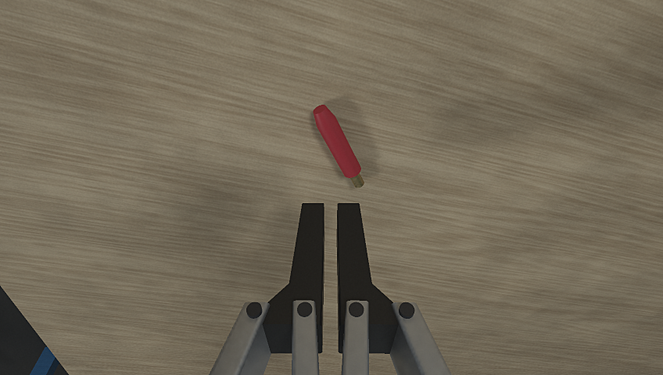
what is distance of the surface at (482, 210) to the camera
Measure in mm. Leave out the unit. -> 205
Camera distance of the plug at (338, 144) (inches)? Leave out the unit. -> 6.2
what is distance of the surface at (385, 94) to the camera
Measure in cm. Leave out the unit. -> 15.0
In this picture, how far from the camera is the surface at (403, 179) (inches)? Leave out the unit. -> 7.3
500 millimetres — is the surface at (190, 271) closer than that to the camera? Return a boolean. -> true
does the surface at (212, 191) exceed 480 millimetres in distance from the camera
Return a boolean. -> false
